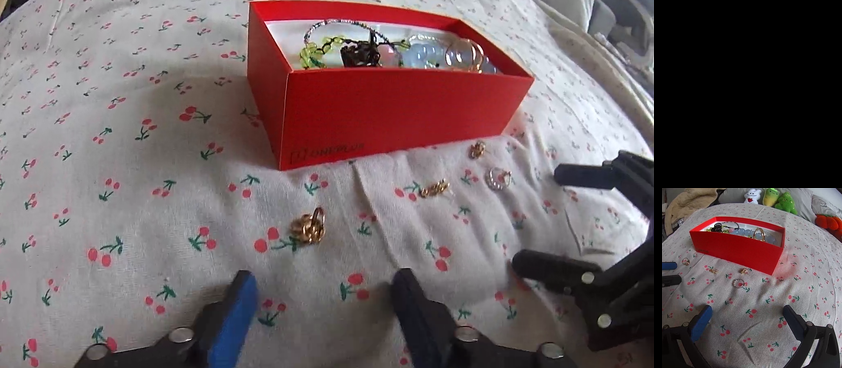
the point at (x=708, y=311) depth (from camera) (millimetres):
87
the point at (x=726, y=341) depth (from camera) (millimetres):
73
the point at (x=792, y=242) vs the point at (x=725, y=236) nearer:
point at (x=725, y=236)
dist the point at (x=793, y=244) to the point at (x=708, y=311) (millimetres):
247
